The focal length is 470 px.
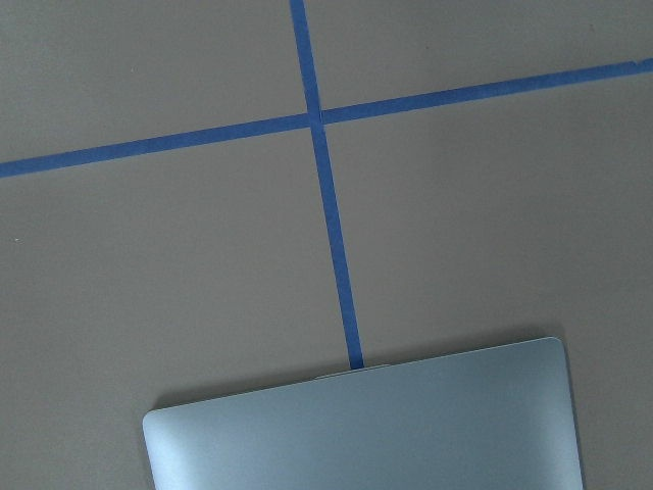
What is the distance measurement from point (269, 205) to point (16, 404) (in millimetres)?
233

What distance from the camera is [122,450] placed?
346mm

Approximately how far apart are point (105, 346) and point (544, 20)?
0.390 m

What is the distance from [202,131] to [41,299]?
6.55 inches

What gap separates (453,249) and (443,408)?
0.115 meters

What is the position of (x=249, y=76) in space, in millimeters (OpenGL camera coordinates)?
(-54, 119, -331)

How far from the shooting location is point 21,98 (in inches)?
12.87

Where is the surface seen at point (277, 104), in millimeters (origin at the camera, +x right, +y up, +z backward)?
(-35, 100, -333)

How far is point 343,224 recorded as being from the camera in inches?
13.40

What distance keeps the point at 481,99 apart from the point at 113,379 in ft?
1.088

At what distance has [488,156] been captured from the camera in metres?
0.340

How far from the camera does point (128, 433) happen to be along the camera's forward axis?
0.345m

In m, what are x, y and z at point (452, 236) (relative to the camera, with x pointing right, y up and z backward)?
(0.091, 0.008, -0.343)

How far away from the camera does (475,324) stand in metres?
0.348

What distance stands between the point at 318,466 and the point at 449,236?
19.0cm

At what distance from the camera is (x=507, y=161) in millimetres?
341

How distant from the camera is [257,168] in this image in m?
0.336

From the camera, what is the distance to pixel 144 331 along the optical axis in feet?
1.119
